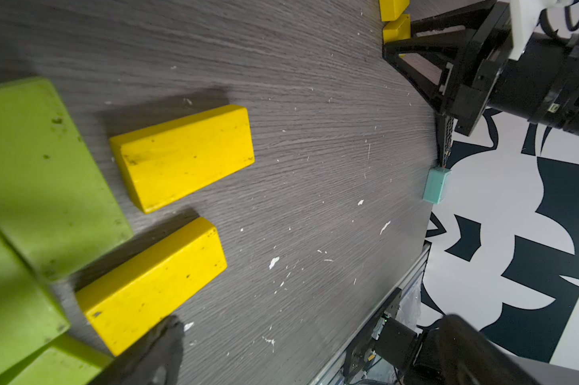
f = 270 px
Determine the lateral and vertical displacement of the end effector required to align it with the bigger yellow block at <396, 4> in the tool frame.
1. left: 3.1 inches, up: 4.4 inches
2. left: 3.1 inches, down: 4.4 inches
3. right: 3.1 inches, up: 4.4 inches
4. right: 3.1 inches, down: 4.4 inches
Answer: 3
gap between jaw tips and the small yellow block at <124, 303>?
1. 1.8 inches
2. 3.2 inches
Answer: 2
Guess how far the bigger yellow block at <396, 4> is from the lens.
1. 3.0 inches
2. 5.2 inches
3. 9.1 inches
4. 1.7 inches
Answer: 3
